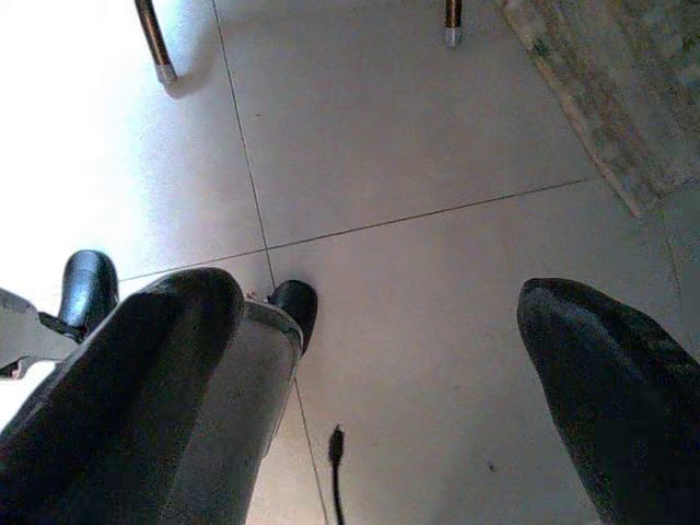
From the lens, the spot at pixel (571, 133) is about 25 in away.
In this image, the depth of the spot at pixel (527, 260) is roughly 25 in.
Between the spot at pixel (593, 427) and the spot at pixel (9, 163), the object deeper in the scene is the spot at pixel (9, 163).
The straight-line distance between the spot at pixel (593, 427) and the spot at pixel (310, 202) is 22 in.
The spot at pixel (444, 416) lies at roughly 25 in from the camera.
